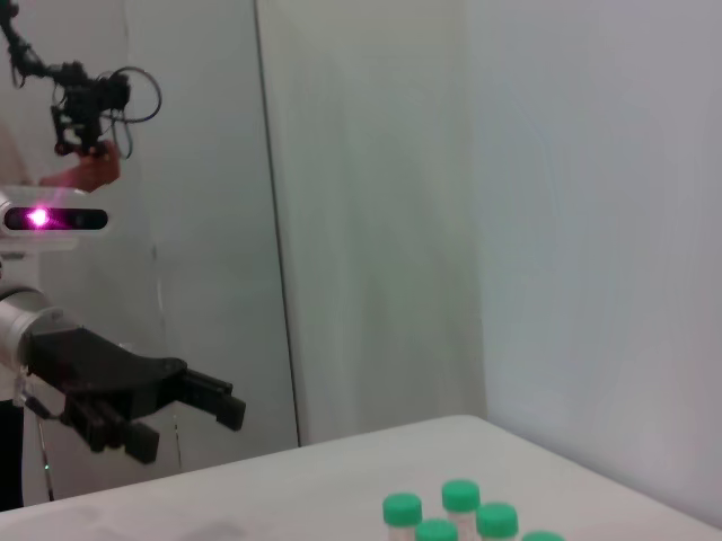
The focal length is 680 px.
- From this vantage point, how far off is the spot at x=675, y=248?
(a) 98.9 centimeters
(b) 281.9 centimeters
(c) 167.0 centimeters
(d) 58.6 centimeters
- d
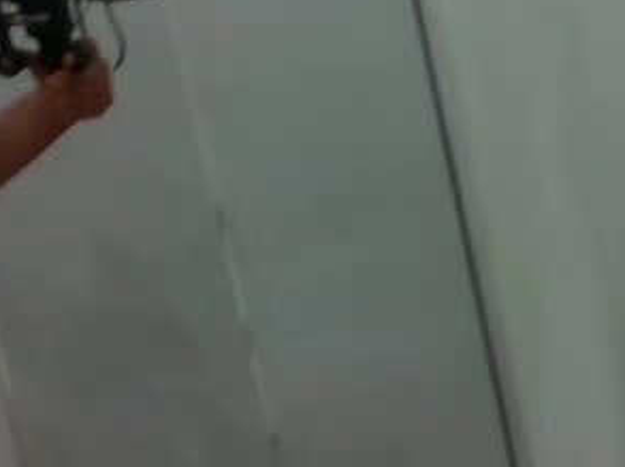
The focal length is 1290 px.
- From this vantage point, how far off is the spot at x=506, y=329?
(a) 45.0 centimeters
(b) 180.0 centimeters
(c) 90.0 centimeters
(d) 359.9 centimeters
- b
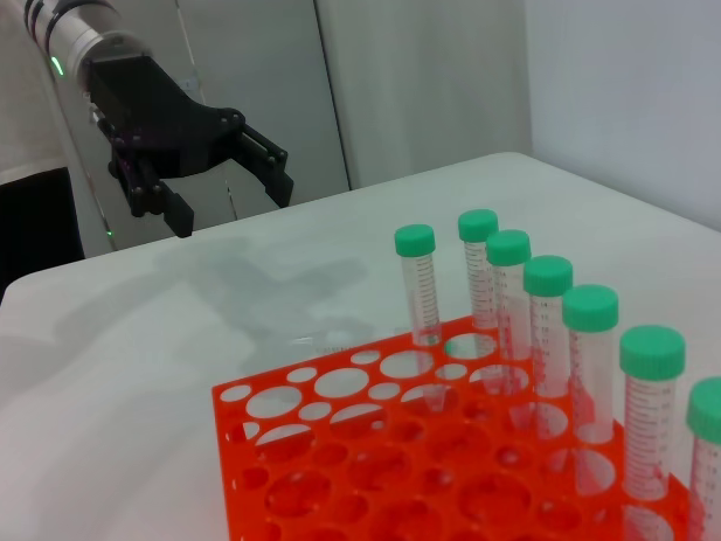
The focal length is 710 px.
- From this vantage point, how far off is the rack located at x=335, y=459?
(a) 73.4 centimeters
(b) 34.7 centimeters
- b
